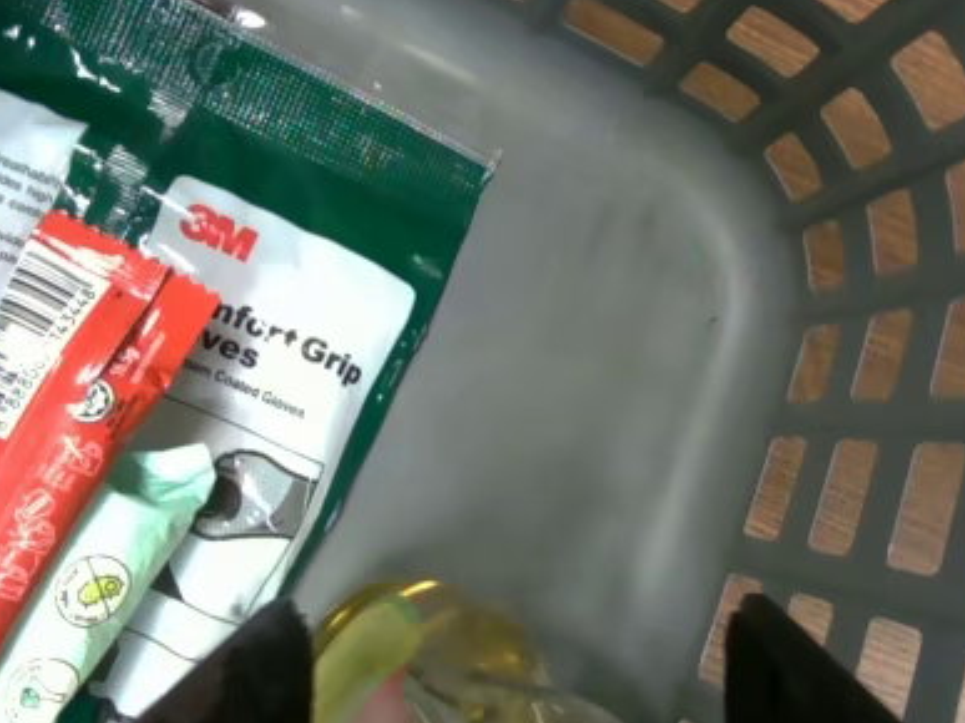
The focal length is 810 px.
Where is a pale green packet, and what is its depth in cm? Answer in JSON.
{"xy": [133, 527], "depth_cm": 15.2}
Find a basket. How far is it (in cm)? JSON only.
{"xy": [868, 355], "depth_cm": 18.9}
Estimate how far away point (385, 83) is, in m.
0.207
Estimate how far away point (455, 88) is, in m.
0.213
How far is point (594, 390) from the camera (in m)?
0.214
